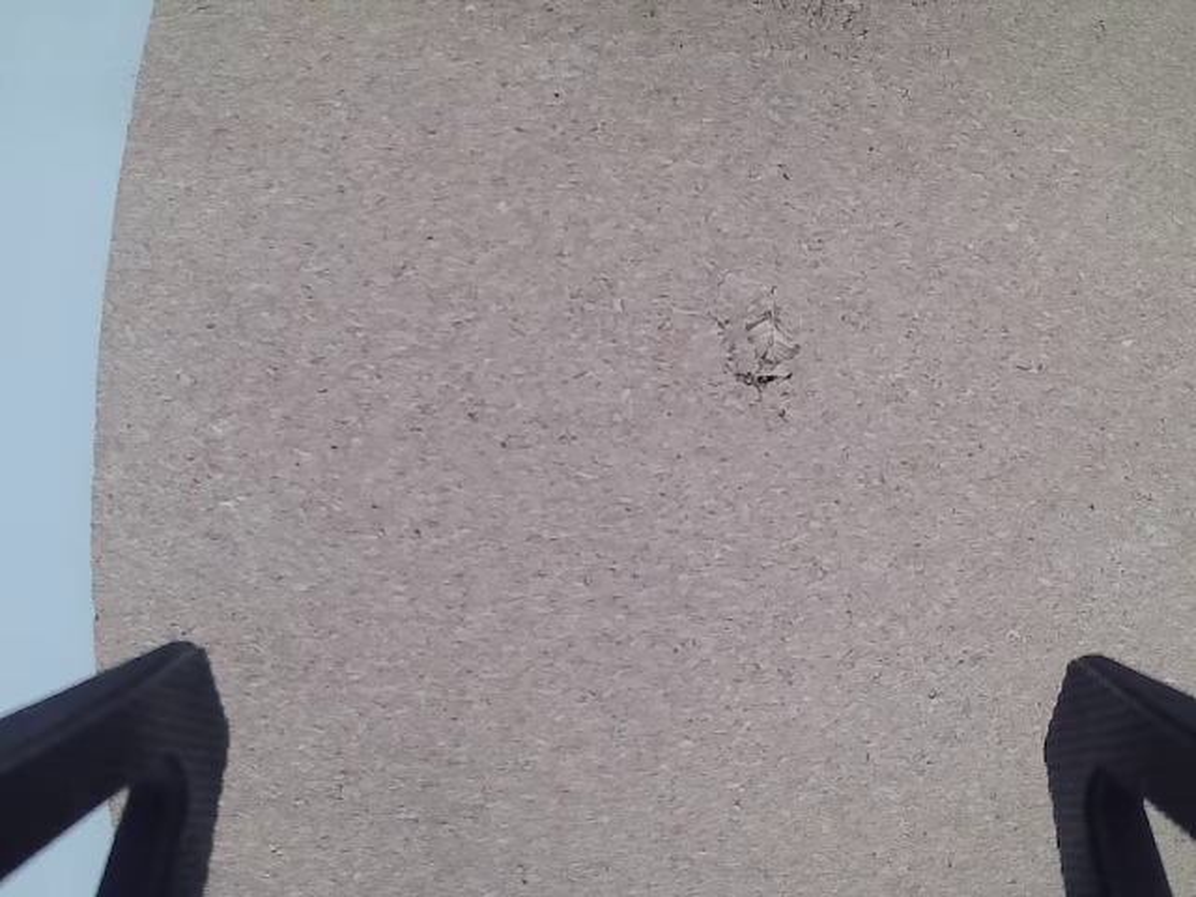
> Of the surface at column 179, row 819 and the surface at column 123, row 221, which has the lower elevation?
The surface at column 123, row 221 is lower.
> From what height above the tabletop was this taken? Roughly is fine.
The camera is at 17 cm.
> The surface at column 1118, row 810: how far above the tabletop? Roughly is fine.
It's 9 cm up.
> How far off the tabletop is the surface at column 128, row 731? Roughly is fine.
It's 10 cm up.
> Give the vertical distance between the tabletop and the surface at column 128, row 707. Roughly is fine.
It's 10 cm up.
